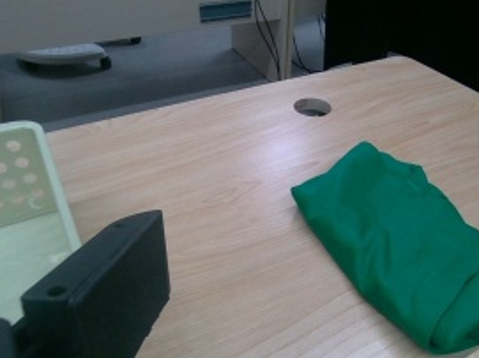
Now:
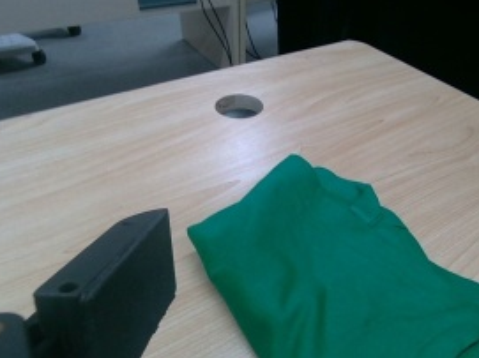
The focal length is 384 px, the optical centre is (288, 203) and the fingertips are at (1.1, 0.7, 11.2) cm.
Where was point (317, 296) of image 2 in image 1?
[384, 235]
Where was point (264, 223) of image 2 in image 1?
[346, 186]
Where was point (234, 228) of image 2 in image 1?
[325, 189]
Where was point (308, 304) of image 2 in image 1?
[378, 239]
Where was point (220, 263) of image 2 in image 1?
[317, 210]
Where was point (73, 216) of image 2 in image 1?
[204, 179]
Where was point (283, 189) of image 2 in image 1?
[358, 165]
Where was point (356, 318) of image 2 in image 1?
[411, 249]
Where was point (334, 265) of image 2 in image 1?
[395, 218]
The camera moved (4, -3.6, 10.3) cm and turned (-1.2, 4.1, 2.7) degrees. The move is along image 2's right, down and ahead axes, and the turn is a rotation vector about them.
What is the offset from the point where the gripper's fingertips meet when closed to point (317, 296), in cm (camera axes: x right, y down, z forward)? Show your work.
Match in image 1: (384, 235)
Lens distortion: small
With the camera's turn undone = (384, 235) rotated by (1.2, -4.1, -2.7) degrees = (356, 223)
Disparity in y = 223 − 296 = -73 px
Pixels from centre = 223 − 203 = 20 px
Depth = (focal length × move down − pixels from centre × move ahead) / disparity = (384 × (-3.6) − 20 × 10.3) / (-73) = (-1382.4 − 206) / (-73) = -1588.4 / (-73) = 21.8 cm
Right of the camera = (x − centre x) × depth / focal length = (317 − 288) × 21.8 / 384 = 1.6 cm
Down from the camera = (y − centre y) × depth / focal length = (296 − 203) × 21.8 / 384 = 5.3 cm
From the fingertips = (right, down, depth) − fingertips = (1.6, 5.3, 21.8) − (1.1, 0.7, 11.2) = (0.5, 4.6, 10.6) cm
Between the fingers? no
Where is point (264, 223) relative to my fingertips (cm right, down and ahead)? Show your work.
Match in image 1: (346, 186)
Lens distortion: small
With the camera's turn undone = (346, 186) rotated by (1.2, -4.1, -2.7) degrees = (317, 176)
Disparity in x = 317 − 264 = 53 px
Pixels from centre = 317 − 288 = 29 px
Depth = (focal length × move right − pixels from centre × move ahead) / disparity = (384 × 4 − 29 × 10.3) / 53 = (1536 − 298.7) / 53 = 1237.3 / 53 = 23.3 cm
Right of the camera = (x − centre x) × depth / focal length = (264 − 288) × 23.3 / 384 = -1.5 cm
Down from the camera = (y − centre y) × depth / focal length = (223 − 203) × 23.3 / 384 = 1.2 cm
From the fingertips = (right, down, depth) − fingertips = (-1.5, 1.2, 23.3) − (1.1, 0.7, 11.2) = (-2.6, 0.5, 12.1) cm
Between the fingers? no
